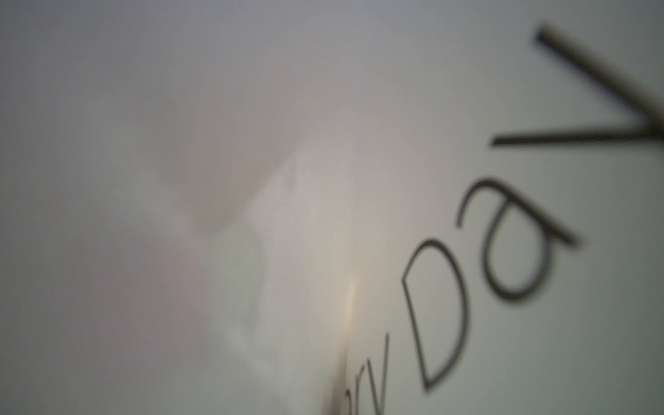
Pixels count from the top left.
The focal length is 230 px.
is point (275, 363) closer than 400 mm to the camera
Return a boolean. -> True
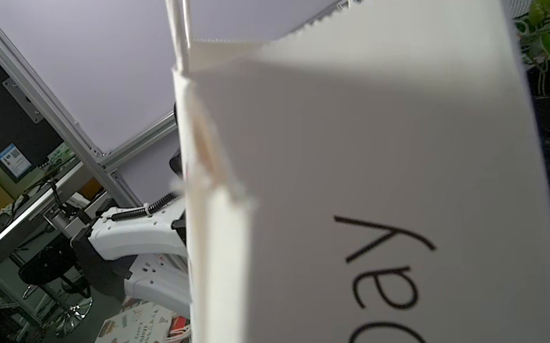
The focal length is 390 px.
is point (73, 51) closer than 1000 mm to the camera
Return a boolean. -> True
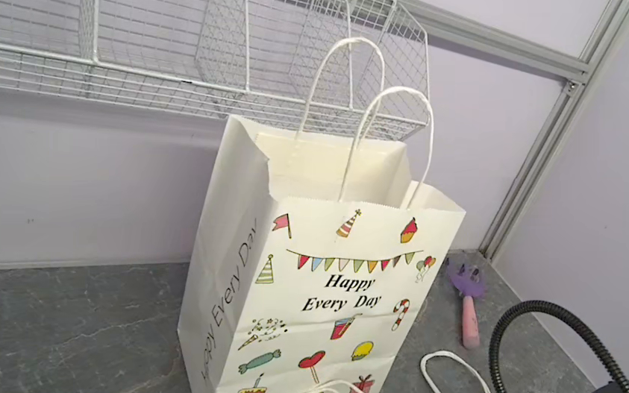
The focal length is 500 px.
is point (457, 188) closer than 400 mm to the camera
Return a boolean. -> False
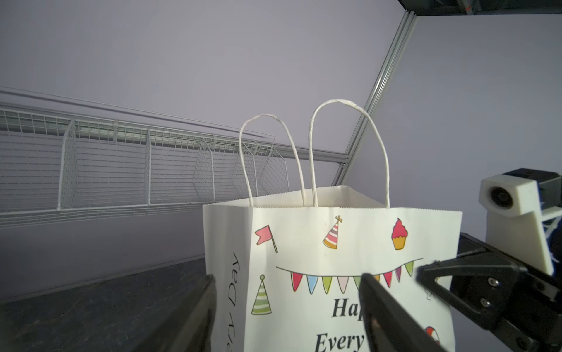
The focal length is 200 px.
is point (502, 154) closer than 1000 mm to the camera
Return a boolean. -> True
